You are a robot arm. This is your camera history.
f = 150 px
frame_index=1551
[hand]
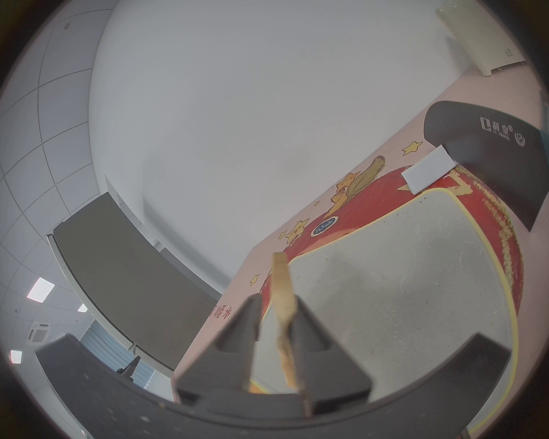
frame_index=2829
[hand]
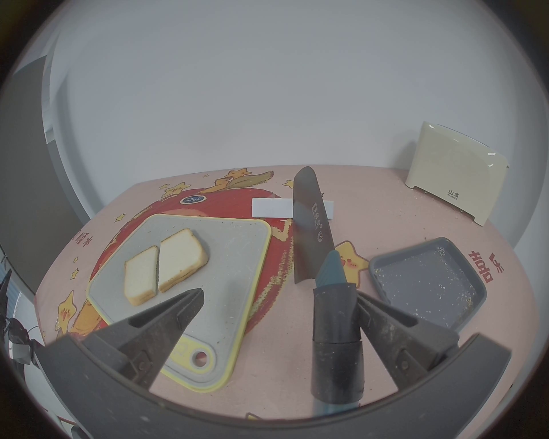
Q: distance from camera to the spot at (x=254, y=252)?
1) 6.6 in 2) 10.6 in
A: 1) 6.6 in
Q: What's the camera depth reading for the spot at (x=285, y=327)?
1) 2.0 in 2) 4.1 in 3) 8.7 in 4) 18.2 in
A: 2) 4.1 in
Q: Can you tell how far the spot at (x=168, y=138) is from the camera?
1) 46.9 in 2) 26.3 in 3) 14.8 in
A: 3) 14.8 in
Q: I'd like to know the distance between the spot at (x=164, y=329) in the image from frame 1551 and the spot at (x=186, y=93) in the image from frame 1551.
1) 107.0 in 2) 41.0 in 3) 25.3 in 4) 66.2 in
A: 2) 41.0 in
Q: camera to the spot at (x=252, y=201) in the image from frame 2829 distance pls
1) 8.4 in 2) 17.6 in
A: 1) 8.4 in
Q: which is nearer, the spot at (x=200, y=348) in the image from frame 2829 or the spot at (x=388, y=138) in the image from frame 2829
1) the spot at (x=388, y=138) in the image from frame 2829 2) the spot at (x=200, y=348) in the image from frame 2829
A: 2) the spot at (x=200, y=348) in the image from frame 2829
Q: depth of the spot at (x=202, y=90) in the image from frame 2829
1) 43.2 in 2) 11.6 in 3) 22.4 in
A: 2) 11.6 in
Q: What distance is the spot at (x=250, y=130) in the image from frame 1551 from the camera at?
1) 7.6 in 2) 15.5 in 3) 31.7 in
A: 2) 15.5 in
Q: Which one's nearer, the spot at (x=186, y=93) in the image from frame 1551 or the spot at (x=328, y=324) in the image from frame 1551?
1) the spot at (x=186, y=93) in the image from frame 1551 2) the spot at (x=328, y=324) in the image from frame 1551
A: 2) the spot at (x=328, y=324) in the image from frame 1551
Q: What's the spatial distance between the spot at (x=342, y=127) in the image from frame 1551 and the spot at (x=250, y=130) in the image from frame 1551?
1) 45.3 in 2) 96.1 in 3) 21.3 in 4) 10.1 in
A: 4) 10.1 in
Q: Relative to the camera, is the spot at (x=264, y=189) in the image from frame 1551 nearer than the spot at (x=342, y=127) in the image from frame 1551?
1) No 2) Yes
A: 1) No
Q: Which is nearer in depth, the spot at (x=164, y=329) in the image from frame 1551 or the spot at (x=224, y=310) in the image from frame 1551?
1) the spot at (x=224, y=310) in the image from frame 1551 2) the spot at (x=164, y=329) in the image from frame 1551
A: 1) the spot at (x=224, y=310) in the image from frame 1551
